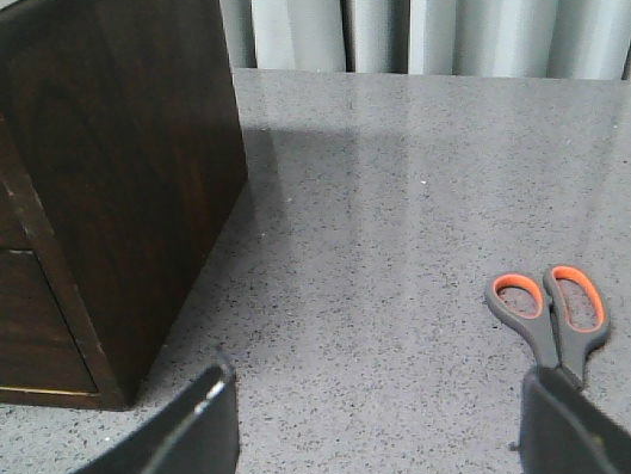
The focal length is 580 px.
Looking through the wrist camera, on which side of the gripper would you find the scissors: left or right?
right
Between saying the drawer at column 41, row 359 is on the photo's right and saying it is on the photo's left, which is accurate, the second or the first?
the second
